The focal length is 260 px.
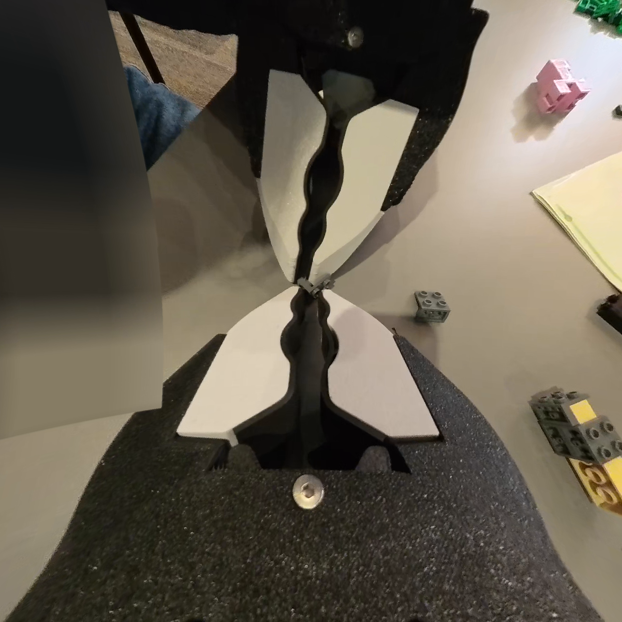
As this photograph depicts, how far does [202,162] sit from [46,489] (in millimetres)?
199

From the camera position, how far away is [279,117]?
112 millimetres

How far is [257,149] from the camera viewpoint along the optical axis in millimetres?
118

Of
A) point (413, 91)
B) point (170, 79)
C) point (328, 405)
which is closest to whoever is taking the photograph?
point (328, 405)

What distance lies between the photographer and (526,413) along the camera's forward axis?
0.138 m

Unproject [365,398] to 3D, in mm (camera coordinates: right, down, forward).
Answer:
(15, 24, 72)

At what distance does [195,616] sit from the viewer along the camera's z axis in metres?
0.036

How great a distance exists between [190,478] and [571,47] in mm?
408

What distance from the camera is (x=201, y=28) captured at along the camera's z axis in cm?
19.7

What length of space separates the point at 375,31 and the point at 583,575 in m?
0.244

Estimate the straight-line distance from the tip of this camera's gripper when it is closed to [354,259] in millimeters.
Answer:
40

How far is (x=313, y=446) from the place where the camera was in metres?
0.130

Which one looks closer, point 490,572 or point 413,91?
point 490,572

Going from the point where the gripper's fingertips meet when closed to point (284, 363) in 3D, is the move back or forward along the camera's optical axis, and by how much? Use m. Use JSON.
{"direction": "back", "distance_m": 0.061}

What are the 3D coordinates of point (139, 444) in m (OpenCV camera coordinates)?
(-0.040, 0.031, 0.060)

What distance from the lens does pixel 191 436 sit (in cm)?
6.3

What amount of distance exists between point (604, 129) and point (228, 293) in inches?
12.14

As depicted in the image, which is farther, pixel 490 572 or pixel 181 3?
pixel 181 3

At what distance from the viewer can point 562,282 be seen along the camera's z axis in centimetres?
16.1

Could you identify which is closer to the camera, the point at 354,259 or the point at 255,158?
the point at 255,158

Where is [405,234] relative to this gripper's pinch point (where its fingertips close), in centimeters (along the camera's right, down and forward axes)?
(6.1, -4.0, 2.5)

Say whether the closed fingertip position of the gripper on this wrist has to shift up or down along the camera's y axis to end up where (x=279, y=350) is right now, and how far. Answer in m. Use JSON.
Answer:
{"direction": "down", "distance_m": 0.023}

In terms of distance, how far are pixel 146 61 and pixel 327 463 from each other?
101.1 cm

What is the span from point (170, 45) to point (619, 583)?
6.247 ft

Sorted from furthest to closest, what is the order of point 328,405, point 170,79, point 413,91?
point 170,79, point 413,91, point 328,405

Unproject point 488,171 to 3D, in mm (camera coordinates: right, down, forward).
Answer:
(126, -100, 186)

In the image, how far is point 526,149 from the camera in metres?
0.193
